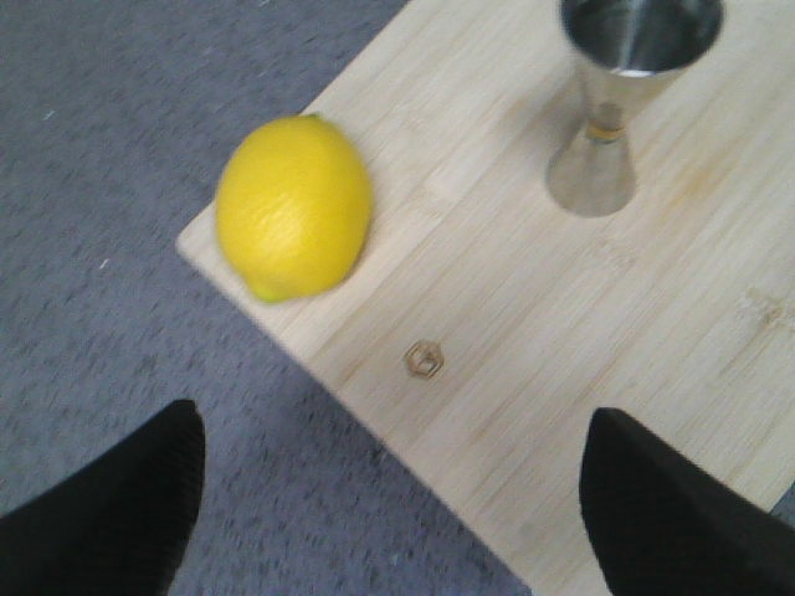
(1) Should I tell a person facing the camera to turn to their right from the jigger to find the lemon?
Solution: Yes
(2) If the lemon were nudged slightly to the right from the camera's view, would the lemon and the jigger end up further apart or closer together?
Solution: Closer together
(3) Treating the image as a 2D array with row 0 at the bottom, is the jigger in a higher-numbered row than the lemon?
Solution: Yes
